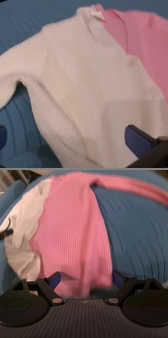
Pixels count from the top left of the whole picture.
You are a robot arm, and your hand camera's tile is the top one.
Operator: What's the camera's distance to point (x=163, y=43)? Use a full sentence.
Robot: The z-distance from the camera to point (x=163, y=43) is 328 millimetres.
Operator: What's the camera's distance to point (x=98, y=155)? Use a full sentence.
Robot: The z-distance from the camera to point (x=98, y=155) is 183 millimetres.
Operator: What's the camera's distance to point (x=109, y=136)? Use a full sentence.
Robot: The z-distance from the camera to point (x=109, y=136) is 198 millimetres.
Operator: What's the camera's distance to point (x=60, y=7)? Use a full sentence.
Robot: The z-distance from the camera to point (x=60, y=7) is 518 millimetres.
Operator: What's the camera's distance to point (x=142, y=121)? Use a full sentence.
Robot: The z-distance from the camera to point (x=142, y=121) is 208 millimetres.
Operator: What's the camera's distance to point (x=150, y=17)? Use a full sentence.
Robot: The z-distance from the camera to point (x=150, y=17) is 399 millimetres.
